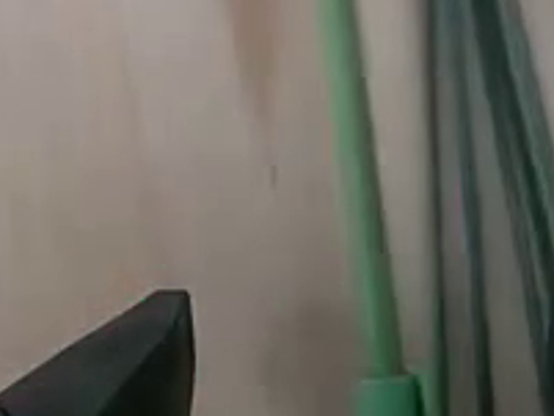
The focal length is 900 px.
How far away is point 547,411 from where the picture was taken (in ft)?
0.41

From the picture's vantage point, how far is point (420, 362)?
12.4 cm

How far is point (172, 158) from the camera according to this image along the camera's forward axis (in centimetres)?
12.2

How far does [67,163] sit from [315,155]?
0.03 metres

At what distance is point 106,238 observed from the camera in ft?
0.40

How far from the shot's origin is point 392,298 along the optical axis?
0.12 metres

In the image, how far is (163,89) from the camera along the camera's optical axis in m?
0.12

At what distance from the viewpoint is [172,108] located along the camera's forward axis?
0.402ft

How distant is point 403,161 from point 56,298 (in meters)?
0.05

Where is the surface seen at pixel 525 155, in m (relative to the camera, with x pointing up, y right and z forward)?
(0.008, 0.036, 0.128)

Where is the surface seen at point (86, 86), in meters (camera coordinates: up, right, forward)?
(0.016, -0.026, 0.121)

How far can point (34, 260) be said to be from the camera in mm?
119

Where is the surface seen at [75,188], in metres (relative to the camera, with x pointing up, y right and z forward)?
(0.003, -0.027, 0.120)

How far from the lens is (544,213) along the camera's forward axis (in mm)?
127

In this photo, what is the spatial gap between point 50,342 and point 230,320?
2.4 centimetres

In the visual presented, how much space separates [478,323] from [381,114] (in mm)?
32

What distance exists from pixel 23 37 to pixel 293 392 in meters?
0.06

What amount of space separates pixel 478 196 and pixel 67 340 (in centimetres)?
6.0
